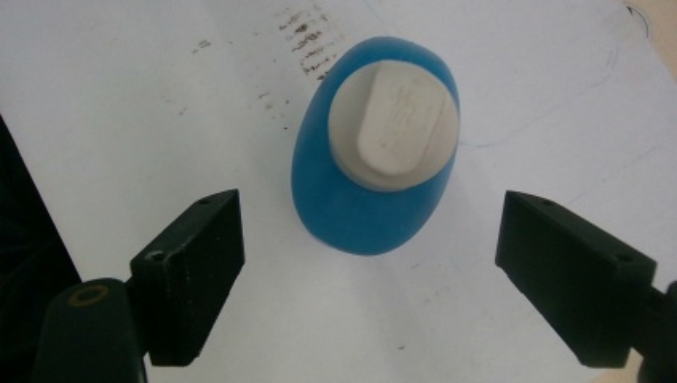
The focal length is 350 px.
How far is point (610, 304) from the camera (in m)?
0.068
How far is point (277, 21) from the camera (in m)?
0.286
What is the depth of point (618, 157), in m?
0.285
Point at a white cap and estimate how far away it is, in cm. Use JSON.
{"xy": [393, 114], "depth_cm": 7.8}
